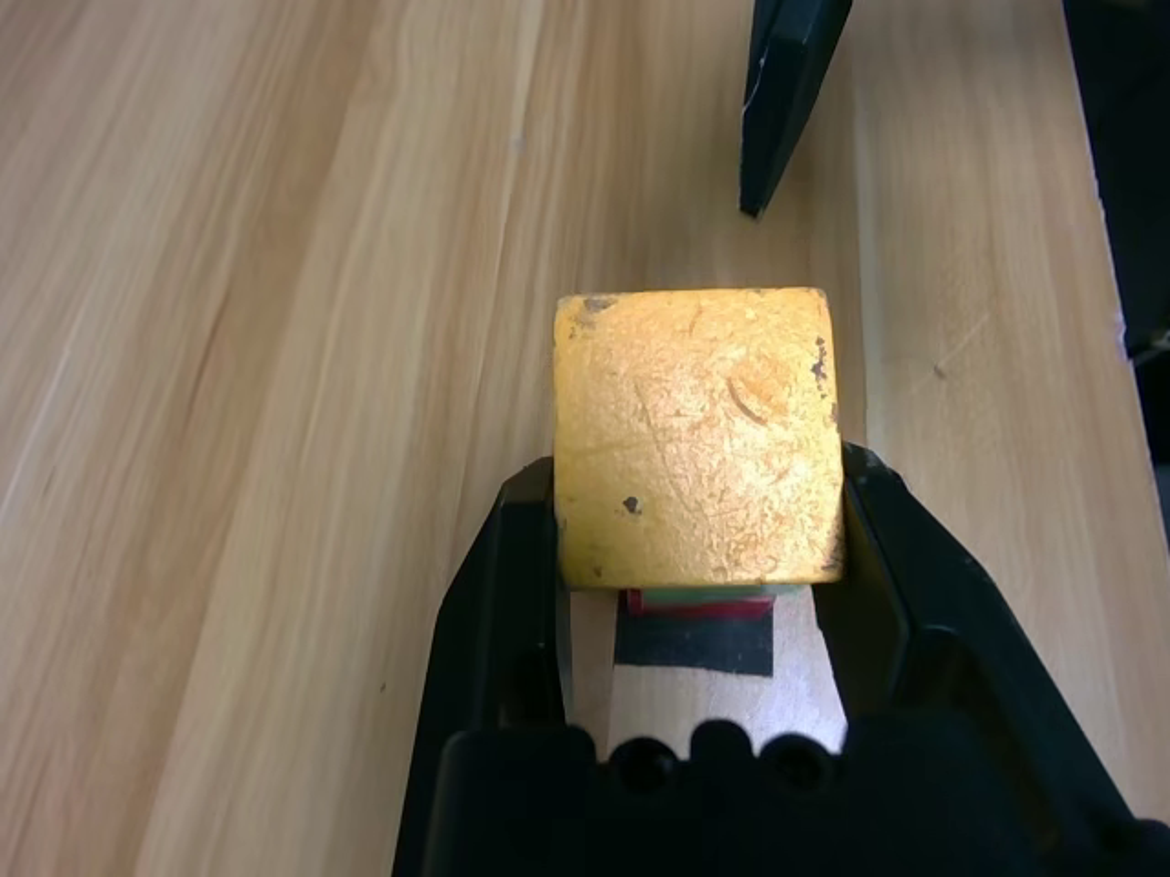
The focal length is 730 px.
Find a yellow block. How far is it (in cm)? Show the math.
Pixel: (695, 437)
Edge pixels: (692, 291), (702, 587)
Apparent size = √((702 − 692)² + (587 − 291)²) = 296 px
True size ≈ 4.2 cm
Distance = focal length × true size ÷ apparent size = 730 × 4.2 ÷ 296 = 10.4 cm
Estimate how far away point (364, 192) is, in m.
0.30
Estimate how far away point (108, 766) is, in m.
0.22
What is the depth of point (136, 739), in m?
0.23
